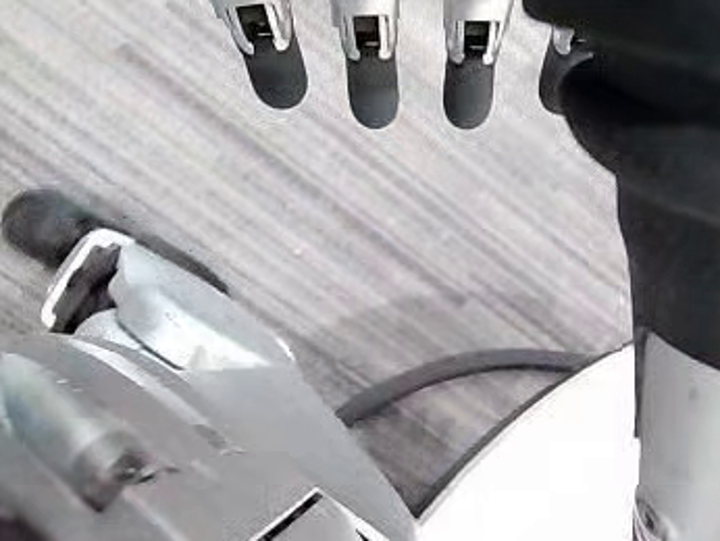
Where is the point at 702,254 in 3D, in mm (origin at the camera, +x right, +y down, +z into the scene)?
(34, -2, 58)

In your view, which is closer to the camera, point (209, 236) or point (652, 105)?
point (652, 105)

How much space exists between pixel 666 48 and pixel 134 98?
0.566m

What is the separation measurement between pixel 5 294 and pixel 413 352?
32.4 cm

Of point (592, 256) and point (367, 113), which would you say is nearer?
point (367, 113)

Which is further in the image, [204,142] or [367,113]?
[204,142]

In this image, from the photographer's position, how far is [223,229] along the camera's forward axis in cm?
55.4

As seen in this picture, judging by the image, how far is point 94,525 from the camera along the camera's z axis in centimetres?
8.2

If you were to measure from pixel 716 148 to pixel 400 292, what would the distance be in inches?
20.66

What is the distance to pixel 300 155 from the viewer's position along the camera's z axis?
0.581 meters

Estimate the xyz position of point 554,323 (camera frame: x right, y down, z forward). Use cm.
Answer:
(19.2, 5.2, 59.8)

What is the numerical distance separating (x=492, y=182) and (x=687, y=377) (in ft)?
1.857

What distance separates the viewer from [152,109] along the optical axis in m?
0.562

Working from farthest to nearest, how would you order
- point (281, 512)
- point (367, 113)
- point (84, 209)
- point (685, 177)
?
point (84, 209) → point (367, 113) → point (281, 512) → point (685, 177)

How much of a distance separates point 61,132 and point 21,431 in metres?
0.509

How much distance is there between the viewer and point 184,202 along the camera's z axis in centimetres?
55.2

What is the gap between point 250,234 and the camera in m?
0.558

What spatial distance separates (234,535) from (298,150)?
518mm

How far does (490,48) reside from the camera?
0.597 feet

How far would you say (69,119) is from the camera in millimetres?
548

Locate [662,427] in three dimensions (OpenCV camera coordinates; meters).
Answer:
(0.037, 0.019, 0.073)

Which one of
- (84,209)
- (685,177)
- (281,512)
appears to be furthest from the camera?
(84,209)

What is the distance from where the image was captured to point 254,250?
556 mm
